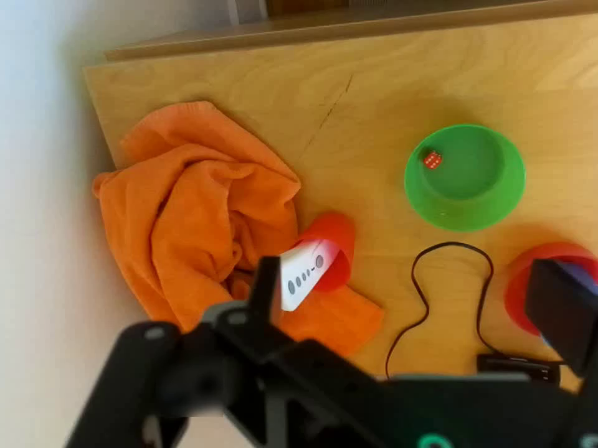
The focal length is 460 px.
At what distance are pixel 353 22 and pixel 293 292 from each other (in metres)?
0.298

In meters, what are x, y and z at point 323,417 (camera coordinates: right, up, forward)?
(0.004, -0.035, 0.081)

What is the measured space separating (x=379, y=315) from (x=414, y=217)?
0.154 m

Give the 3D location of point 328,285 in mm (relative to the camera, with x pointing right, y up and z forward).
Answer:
(35, -73, 538)

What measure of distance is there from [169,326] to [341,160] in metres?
0.450

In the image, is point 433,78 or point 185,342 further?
point 433,78

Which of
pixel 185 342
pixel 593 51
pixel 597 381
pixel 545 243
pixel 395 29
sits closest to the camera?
pixel 597 381

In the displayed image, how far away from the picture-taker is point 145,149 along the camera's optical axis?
58.8 centimetres

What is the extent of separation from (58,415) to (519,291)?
0.590 meters

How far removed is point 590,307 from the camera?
12.2 centimetres

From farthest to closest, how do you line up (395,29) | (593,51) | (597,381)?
(395,29) > (593,51) > (597,381)

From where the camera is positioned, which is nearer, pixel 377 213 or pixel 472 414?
pixel 472 414

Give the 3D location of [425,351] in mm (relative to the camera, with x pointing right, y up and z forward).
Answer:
(182, -183, 650)

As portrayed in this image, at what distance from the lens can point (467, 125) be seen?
46.6 centimetres

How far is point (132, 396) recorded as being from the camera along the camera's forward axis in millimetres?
88

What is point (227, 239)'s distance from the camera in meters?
0.548

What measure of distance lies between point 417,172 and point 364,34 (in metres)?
0.156

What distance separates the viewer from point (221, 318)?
0.114 meters

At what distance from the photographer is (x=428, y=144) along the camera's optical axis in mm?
498

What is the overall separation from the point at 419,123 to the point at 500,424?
446mm

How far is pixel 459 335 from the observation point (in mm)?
618

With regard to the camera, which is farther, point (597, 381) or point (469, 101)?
point (469, 101)

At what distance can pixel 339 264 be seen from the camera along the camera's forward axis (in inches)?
21.35
